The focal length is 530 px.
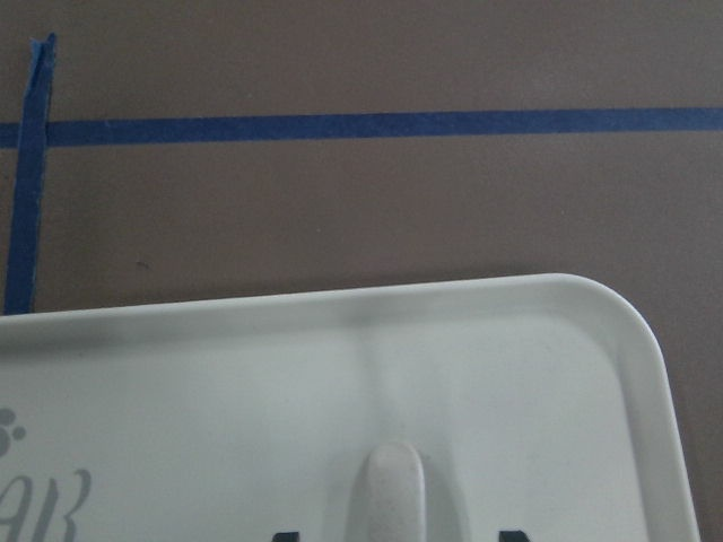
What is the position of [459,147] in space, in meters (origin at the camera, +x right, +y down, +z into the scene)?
(0.036, -0.047, 0.197)

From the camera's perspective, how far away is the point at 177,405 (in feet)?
0.554

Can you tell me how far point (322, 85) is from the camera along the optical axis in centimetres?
19.9

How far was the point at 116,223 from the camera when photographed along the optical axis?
18.3 centimetres

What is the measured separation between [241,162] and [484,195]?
8.9cm

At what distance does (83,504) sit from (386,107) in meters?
0.168

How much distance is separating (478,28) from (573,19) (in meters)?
0.040

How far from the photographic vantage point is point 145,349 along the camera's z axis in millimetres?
172

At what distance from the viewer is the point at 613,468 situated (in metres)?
0.172

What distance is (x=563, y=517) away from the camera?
0.168 m

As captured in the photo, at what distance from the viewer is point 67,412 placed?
16.6cm

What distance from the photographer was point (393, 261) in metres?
0.185

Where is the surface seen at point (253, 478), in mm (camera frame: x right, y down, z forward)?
(-34, 64, 165)

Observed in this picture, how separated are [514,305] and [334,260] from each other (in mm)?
64

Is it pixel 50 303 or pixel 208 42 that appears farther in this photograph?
pixel 208 42

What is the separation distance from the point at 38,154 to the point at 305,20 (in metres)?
0.110

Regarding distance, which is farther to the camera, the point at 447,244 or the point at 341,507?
the point at 447,244

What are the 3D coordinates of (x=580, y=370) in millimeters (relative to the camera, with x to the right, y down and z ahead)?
(74, 33, 178)

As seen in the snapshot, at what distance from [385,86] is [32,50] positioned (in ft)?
0.438

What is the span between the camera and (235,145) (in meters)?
0.192

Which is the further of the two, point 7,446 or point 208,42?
point 208,42
